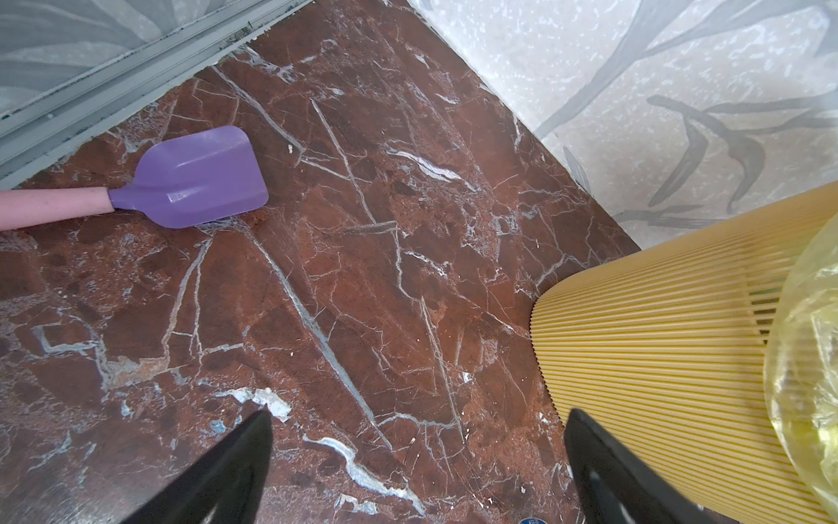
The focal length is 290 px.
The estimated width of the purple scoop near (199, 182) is 7 cm.
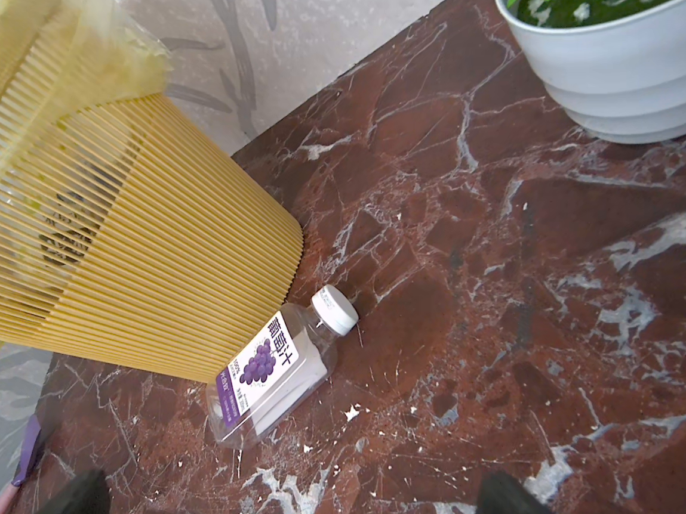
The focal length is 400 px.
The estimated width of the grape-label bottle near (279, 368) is 7 cm.
